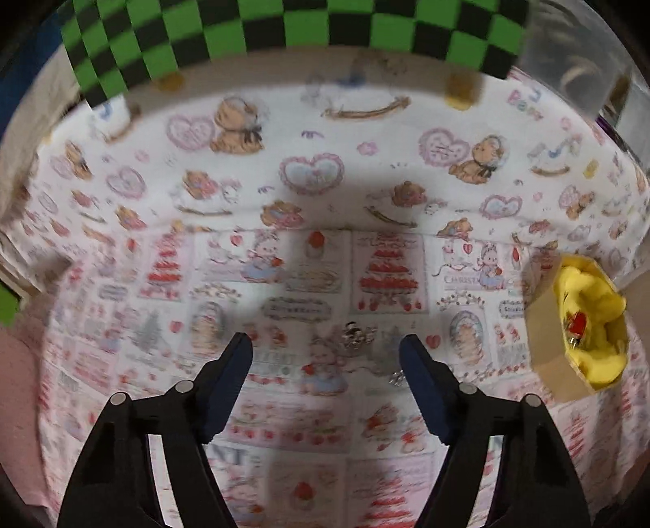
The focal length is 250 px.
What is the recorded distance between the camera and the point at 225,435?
11.6 centimetres

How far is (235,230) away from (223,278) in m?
0.038

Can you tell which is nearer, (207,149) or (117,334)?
(207,149)

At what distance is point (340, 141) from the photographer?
11.4cm

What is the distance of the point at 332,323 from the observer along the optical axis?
156 millimetres

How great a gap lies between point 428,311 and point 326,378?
3.18 inches

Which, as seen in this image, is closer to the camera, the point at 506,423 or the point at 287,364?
the point at 506,423

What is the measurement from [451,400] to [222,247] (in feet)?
0.570

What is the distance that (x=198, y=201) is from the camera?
0.495 feet

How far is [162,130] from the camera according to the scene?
0.322 feet

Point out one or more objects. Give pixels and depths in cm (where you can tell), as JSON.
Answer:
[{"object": "octagonal box", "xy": [544, 325]}, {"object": "small silver trinket", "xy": [358, 335], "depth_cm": 15.2}, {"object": "printed cloth", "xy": [284, 171], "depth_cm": 13.3}]

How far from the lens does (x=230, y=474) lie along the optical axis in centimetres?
10.3

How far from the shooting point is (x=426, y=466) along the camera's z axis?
107 mm

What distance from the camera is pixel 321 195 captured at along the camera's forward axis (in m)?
0.150

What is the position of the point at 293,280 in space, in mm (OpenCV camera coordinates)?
(-20, 6, 167)

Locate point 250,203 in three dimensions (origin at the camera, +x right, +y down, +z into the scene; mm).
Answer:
(-48, -45, 156)

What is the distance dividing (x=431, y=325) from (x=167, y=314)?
18.9 cm

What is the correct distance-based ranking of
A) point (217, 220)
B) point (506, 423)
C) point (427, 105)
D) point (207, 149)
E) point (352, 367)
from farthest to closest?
point (217, 220)
point (352, 367)
point (207, 149)
point (427, 105)
point (506, 423)
